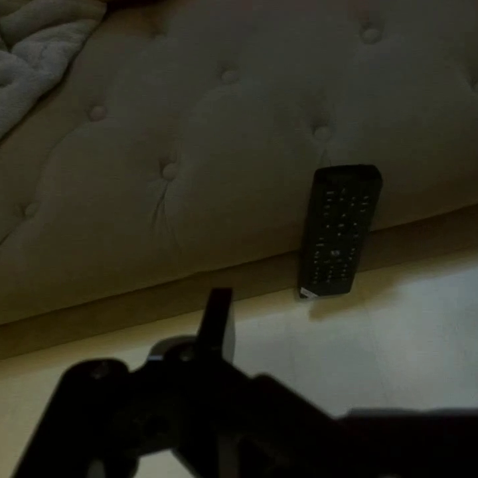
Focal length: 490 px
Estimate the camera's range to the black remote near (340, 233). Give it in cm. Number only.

41.7

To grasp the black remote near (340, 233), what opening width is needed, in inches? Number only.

2.2

